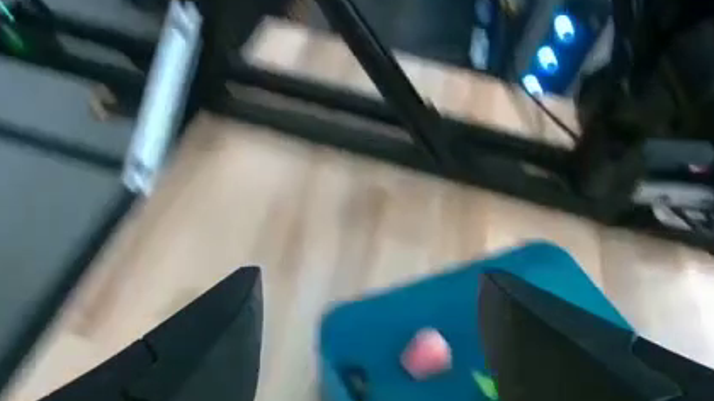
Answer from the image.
Estimate the distance that separates the surface at (684,153) and the surface at (580,62). Give it in cm. Round it.
Answer: 156 centimetres
Estimate the distance that separates the surface at (262,39) and the surface at (284,63). Give it in cm. Round it.
Answer: 5 centimetres
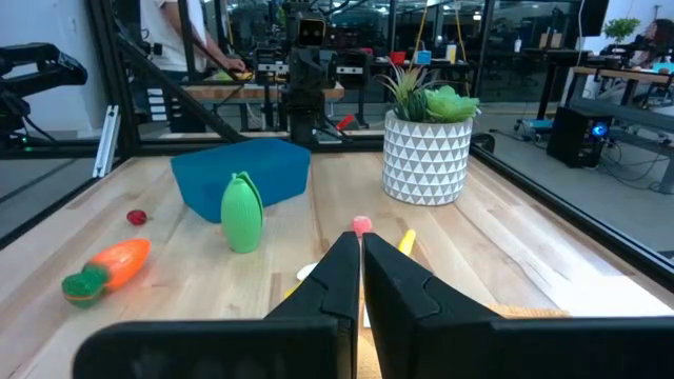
Estimate the distance that separates the surface at (278,191) and the surface at (253,290). Give it in cm. Round it.
Answer: 20 centimetres
Estimate the distance that separates the surface at (387,47) and the surface at (492,285). Give it in cm. Round it.
Answer: 458 centimetres
